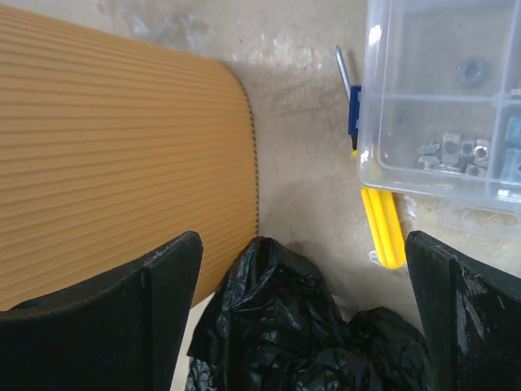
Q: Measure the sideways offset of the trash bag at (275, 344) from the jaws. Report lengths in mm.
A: Maybe 19 mm to the left.
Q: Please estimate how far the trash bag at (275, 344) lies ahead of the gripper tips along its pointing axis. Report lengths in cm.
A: Roughly 0.7 cm.
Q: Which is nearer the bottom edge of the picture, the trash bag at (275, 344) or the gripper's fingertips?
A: The trash bag at (275, 344) is closer to the bottom edge than the gripper's fingertips.
